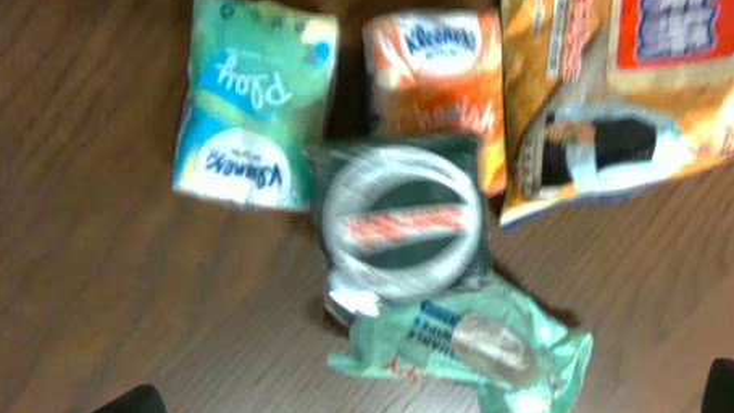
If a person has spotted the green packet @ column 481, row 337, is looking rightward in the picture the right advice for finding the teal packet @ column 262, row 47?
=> No.
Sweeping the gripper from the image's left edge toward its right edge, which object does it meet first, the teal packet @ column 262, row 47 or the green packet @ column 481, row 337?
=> The teal packet.
